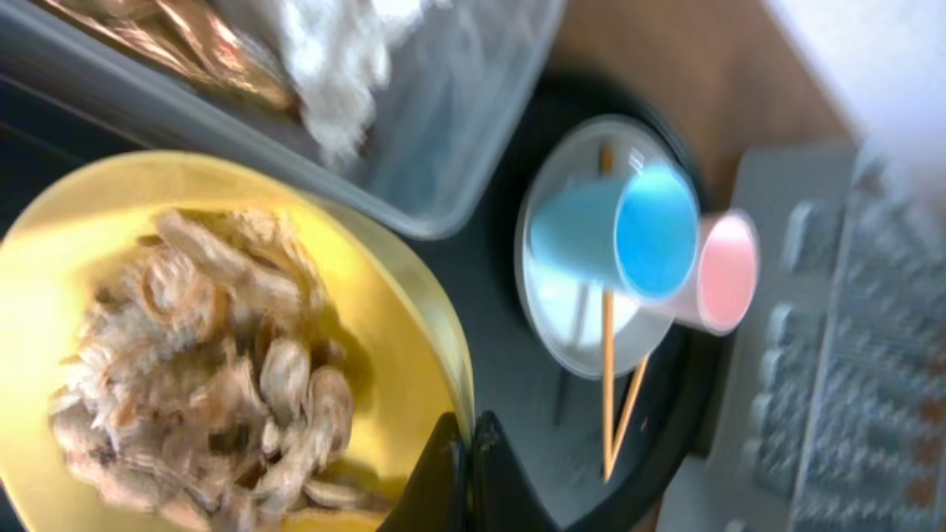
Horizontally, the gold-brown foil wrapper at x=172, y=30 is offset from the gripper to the left.
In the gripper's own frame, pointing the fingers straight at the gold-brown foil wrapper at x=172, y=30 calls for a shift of 0.119 metres to the left and 0.074 metres up.
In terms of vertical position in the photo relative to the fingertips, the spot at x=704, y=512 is further down.
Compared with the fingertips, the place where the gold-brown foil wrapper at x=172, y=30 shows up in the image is higher.
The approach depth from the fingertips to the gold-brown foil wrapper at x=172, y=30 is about 0.138 metres.
